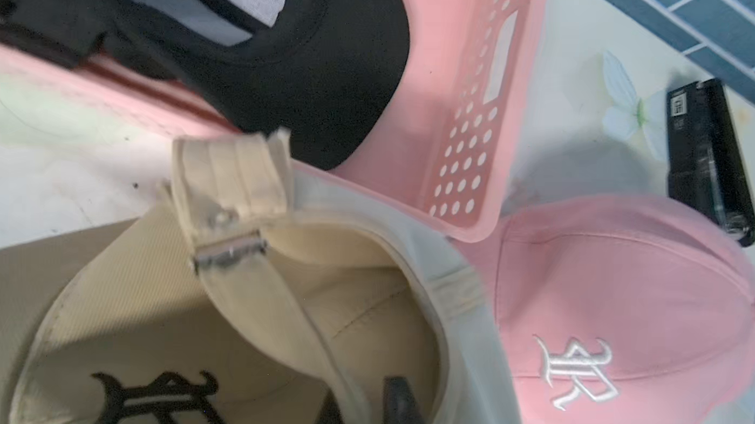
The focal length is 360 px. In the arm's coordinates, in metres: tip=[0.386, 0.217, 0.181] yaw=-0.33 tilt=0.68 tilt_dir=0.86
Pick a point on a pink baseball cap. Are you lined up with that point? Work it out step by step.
Pink baseball cap: pixel (622, 286)
Spot straight below the gripper: (361, 392)
Offset right in the picture ≈ 0.191 m
Offset up in the picture ≈ 0.016 m
Picture right, in the arm's axes = (cos(yaw), sin(yaw)) = (cos(-0.33), sin(-0.33)) = (0.946, -0.324)
Picture up, in the arm's axes = (-sin(yaw), cos(yaw)) = (0.324, 0.946)
Move = offset right * picture right + offset up * picture up = 0.191 * (0.946, -0.324) + 0.016 * (0.324, 0.946) = (0.186, -0.047) m
Goal = tip + move = (0.386, 0.217) + (0.186, -0.047) = (0.572, 0.170) m
Distance to move = sqrt(0.186^2 + (-0.047)^2) = 0.192 m
Lined up (within 0.02 m)? 0.192 >= 0.02, so no
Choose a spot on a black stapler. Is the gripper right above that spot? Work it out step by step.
Black stapler: pixel (708, 185)
Spot straight below the gripper: (361, 392)
Offset right in the picture ≈ 0.387 m
Offset up in the picture ≈ 0.095 m
Picture right, in the arm's axes = (cos(yaw), sin(yaw)) = (cos(-0.33), sin(-0.33)) = (0.946, -0.324)
Picture up, in the arm's axes = (-sin(yaw), cos(yaw)) = (0.324, 0.946)
Move = offset right * picture right + offset up * picture up = 0.387 * (0.946, -0.324) + 0.095 * (0.324, 0.946) = (0.397, -0.036) m
Goal = tip + move = (0.386, 0.217) + (0.397, -0.036) = (0.783, 0.181) m
Distance to move = sqrt(0.397^2 + (-0.036)^2) = 0.399 m
Lined up (within 0.02 m)? 0.399 >= 0.02, so no
